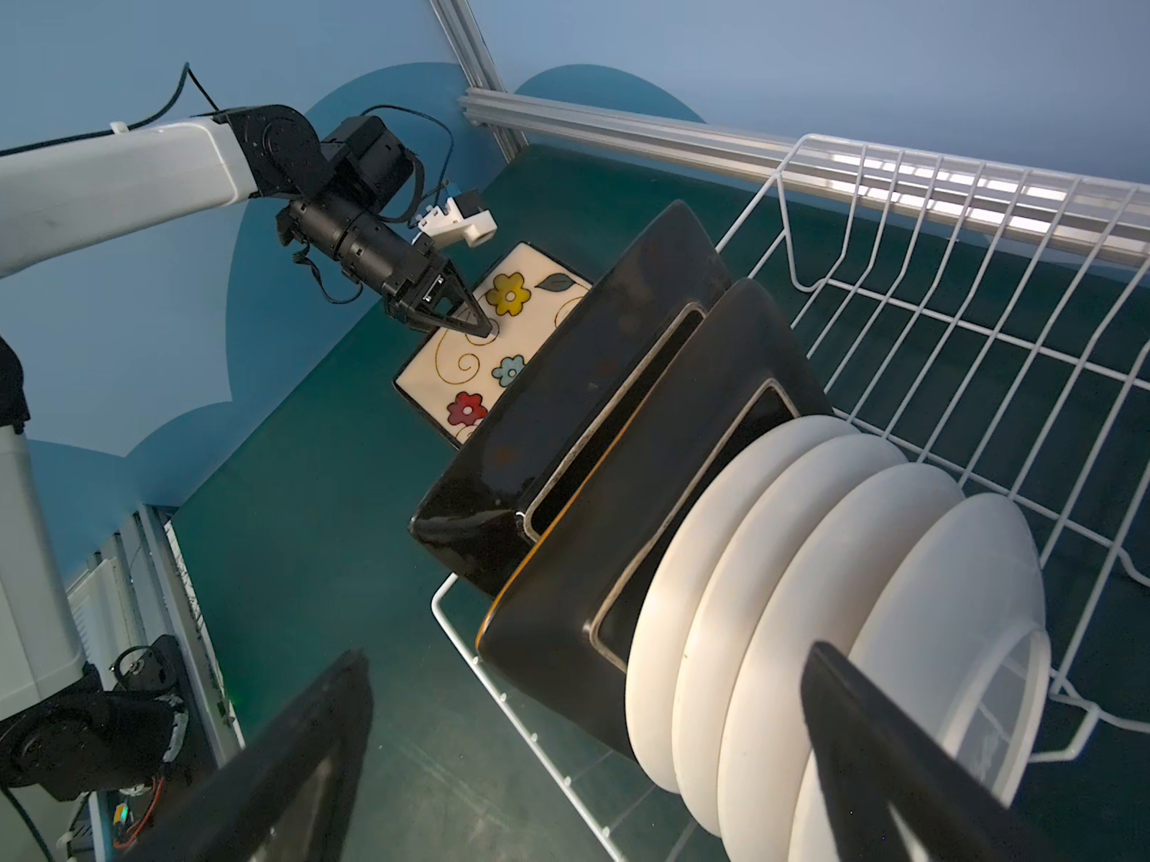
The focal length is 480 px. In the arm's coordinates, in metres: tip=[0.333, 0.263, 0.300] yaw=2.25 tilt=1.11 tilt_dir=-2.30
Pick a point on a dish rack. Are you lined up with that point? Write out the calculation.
Dish rack: pixel (1033, 387)
Spot straight below the gripper: (677, 725)
Gap right in the picture ~ 0.257 m
Gap up in the picture ~ 0.195 m
Picture right, in the arm's axes = (cos(yaw), sin(yaw)) = (cos(2.25), sin(2.25)) = (-0.628, 0.778)
Picture up, in the arm's axes = (-sin(yaw), cos(yaw)) = (-0.778, -0.628)
Move = gap right * picture right + gap up * picture up = 0.257 * (-0.628, 0.778) + 0.195 * (-0.778, -0.628) = (-0.313, 0.077) m
New position = tip + move = (0.333, 0.263) + (-0.313, 0.077) = (0.020, 0.340) m
Length of the move = sqrt((-0.313)**2 + 0.077**2) = 0.322 m
Lined up (within 0.02 m)? 0.322 >= 0.02, so no
